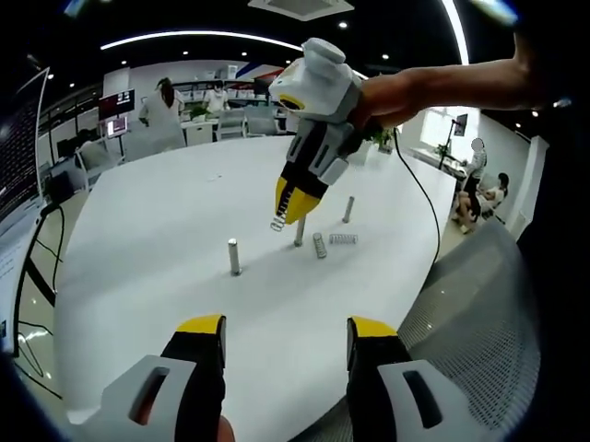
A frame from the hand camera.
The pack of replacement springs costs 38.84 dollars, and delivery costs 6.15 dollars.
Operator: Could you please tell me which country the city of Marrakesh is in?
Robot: Marrakesh is in Morocco.
Operator: Which is at a greater distance from the camera, the surface at [214, 87] or the surface at [179, 250]?
Robot: the surface at [214, 87]
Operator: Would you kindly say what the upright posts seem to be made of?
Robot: Shiny metal
Operator: What's the camera depth reading for the pins located at [300, 230] (cm)?
Robot: 31.9 cm
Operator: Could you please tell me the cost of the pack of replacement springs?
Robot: 38.84 dollars
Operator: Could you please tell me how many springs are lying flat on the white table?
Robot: There are two springs lying on the table.
Operator: the depth at the surface at [132, 296] (cm)?
Robot: 20.0 cm
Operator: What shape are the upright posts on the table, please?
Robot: The upright posts are cylindrical.
